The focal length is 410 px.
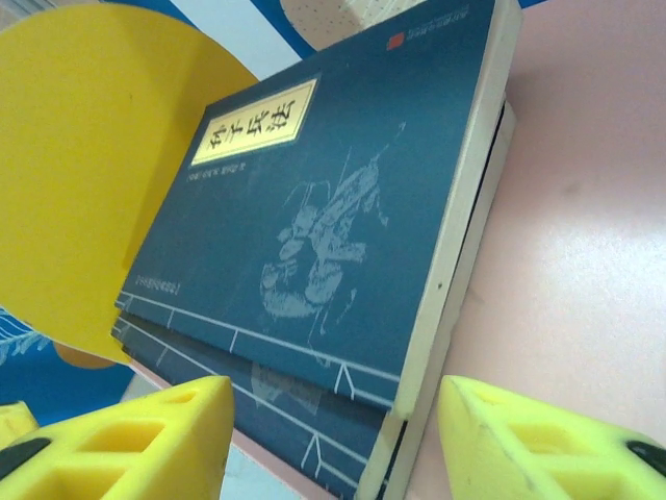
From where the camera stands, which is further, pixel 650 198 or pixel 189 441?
pixel 650 198

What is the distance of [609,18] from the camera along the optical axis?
0.431ft

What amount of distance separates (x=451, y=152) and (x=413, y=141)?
1.4 cm

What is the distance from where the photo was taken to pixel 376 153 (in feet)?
0.40

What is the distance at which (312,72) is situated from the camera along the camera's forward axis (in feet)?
0.55

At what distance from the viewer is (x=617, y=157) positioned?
110mm

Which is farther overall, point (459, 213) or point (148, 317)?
point (148, 317)

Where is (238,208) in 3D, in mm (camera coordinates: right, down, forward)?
(-38, -17, 169)

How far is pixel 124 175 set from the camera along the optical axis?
0.734 ft

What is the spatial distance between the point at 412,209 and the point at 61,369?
83.7cm

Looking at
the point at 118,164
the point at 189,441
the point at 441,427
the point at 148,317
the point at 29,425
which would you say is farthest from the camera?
the point at 29,425

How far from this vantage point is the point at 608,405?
0.09m

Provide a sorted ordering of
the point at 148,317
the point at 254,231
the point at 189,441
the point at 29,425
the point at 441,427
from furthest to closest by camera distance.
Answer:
1. the point at 29,425
2. the point at 148,317
3. the point at 254,231
4. the point at 441,427
5. the point at 189,441

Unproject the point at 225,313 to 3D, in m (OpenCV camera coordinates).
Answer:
(-0.038, 0.022, 0.145)

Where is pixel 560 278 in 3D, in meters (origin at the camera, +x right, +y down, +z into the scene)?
(0.059, 0.007, 0.105)

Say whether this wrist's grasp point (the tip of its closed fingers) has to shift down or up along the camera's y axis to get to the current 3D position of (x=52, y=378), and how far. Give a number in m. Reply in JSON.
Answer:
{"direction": "down", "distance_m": 0.196}

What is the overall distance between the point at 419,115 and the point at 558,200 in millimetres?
46

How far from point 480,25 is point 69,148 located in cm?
19.8

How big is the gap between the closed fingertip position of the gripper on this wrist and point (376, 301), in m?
0.02

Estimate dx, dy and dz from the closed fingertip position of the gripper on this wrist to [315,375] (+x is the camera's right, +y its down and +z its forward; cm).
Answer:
(-0.5, -0.1, 1.1)

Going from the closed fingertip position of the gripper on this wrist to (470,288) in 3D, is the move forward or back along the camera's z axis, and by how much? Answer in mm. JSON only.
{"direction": "forward", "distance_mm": 27}

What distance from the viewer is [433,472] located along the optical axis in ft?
0.34

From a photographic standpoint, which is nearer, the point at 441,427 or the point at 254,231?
the point at 441,427

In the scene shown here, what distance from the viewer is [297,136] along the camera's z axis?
158mm

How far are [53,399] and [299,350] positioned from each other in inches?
32.25

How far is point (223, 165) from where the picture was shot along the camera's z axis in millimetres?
196
